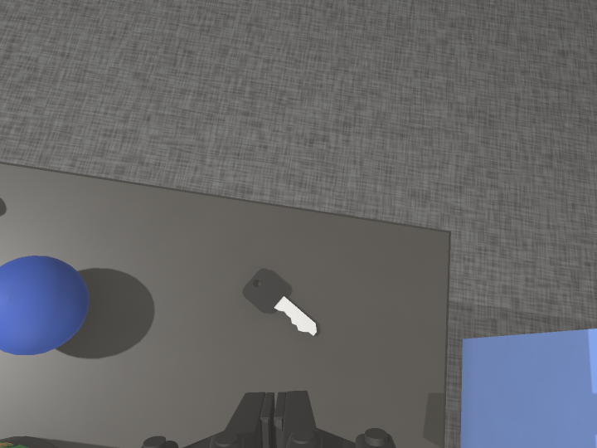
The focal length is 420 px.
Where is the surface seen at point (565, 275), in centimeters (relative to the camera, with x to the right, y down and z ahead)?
(61.1, 11.9, 97.0)

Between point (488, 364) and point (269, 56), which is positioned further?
point (269, 56)

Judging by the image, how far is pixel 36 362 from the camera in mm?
198

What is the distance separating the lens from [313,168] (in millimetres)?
1004

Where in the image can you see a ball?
(40,304)

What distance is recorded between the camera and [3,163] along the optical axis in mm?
227

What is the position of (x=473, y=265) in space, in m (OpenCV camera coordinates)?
(0.397, 0.093, 0.961)

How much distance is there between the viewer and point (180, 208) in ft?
0.740

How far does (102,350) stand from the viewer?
0.663ft

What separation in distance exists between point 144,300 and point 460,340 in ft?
2.774

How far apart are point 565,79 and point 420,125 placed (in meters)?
0.441

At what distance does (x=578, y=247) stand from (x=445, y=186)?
0.338m

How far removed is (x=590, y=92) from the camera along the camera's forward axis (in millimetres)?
1126

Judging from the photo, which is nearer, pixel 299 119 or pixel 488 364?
pixel 488 364

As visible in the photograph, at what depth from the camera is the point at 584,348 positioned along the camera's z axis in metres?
0.556

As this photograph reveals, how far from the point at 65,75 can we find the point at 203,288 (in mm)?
1045

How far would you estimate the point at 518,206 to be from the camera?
1.012 m

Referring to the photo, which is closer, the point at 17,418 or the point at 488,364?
the point at 17,418

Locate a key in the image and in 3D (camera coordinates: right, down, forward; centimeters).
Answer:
[275, 299], at (-1.1, 3.8, 21.2)
